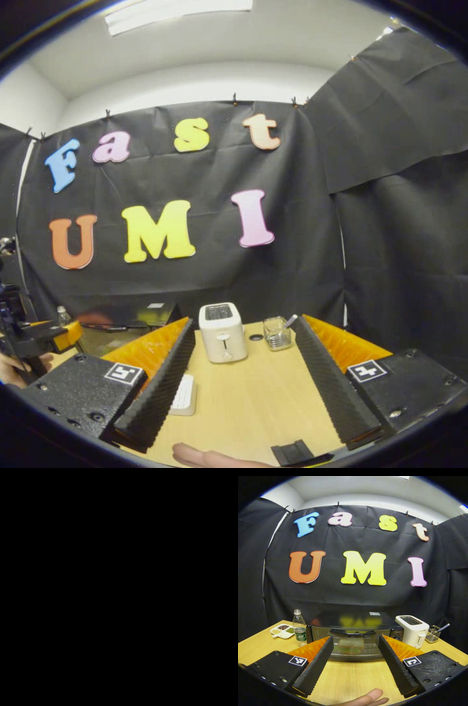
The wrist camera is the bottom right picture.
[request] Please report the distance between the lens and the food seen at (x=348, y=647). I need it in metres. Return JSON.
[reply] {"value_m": 0.300}
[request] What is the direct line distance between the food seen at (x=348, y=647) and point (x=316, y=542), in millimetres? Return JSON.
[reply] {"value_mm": 820}
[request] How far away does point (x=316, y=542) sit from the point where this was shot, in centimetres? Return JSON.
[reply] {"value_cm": 69.9}
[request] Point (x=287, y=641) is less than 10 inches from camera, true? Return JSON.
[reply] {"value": false}
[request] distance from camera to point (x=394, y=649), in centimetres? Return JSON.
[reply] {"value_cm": 9.0}
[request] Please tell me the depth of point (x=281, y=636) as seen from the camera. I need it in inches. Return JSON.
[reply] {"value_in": 15.2}
